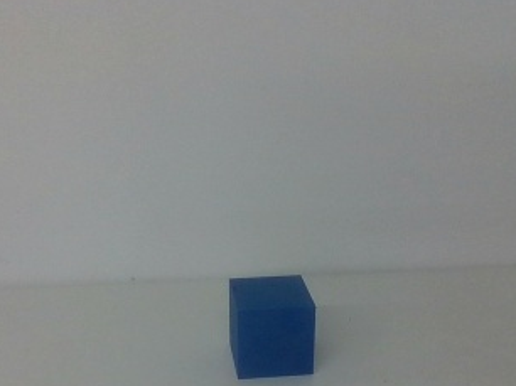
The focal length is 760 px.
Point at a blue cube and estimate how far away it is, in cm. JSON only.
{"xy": [272, 305], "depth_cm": 48.6}
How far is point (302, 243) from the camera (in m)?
0.65
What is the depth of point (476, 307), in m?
0.60
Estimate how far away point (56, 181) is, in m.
0.62
